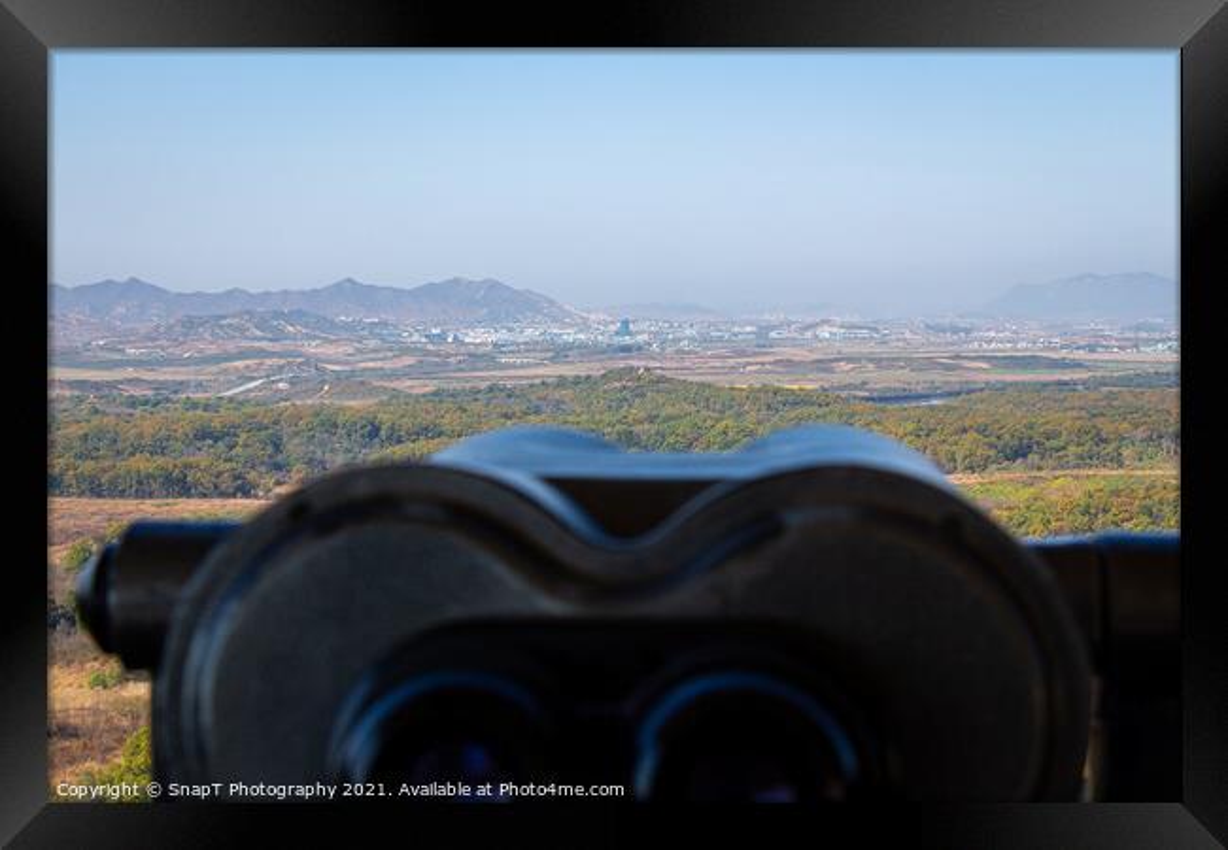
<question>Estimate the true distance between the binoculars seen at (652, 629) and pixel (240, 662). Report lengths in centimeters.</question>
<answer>9.9 cm</answer>
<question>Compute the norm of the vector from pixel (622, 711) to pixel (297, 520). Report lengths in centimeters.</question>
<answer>9.0 cm</answer>
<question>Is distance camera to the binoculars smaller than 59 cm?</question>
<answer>Yes</answer>
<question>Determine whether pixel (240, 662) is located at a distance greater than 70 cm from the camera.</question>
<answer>No</answer>
